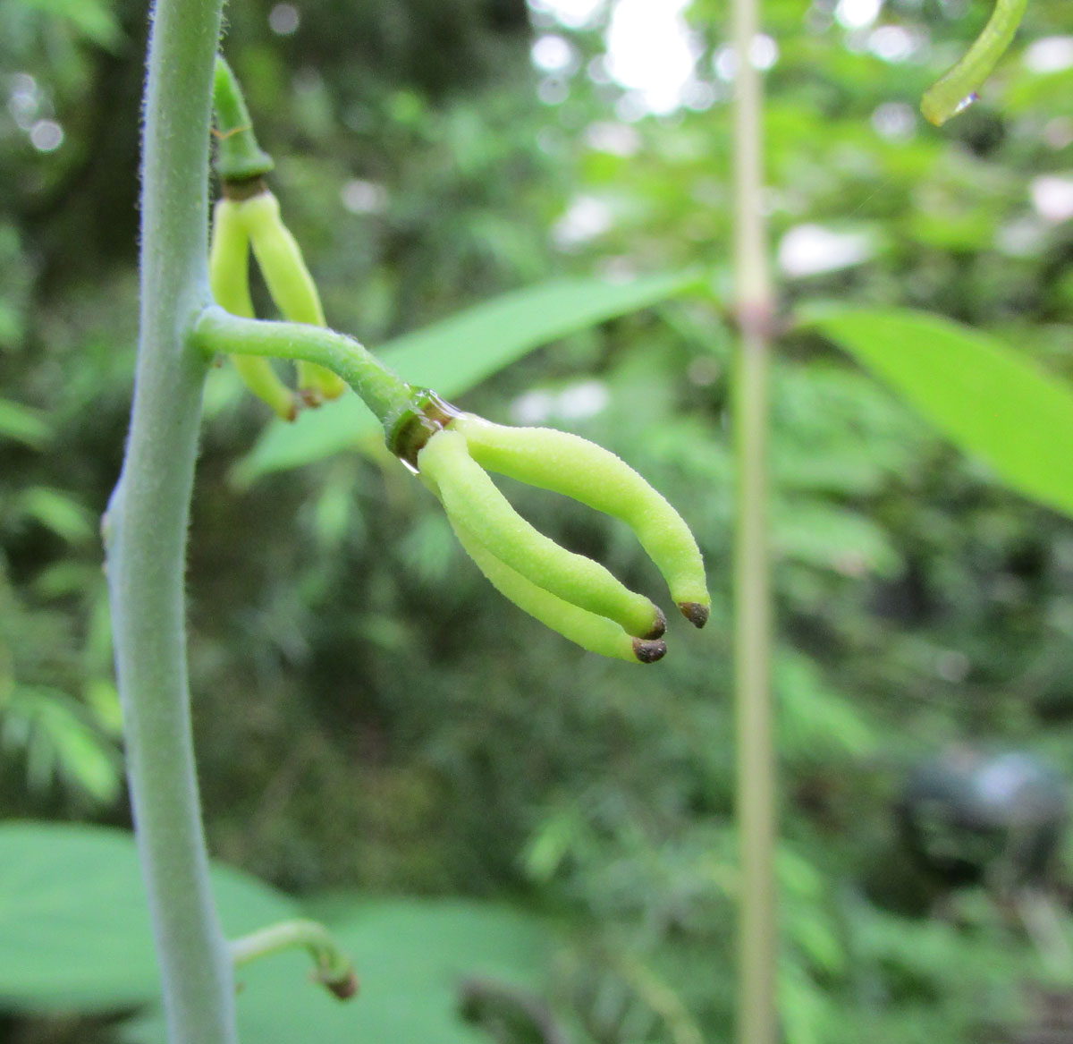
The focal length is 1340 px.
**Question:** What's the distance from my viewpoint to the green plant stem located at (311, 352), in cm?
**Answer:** Close to 8.8cm.

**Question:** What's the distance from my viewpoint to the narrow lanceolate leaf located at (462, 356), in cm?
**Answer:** Close to 17.5cm.

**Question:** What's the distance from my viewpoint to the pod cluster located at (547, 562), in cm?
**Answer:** Close to 8.1cm.

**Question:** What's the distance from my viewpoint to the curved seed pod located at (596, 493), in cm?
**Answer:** Close to 8.4cm.

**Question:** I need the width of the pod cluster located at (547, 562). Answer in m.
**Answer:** Looks like 0.011m.

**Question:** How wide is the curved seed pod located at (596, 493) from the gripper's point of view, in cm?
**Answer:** My estimate is 0.3cm.

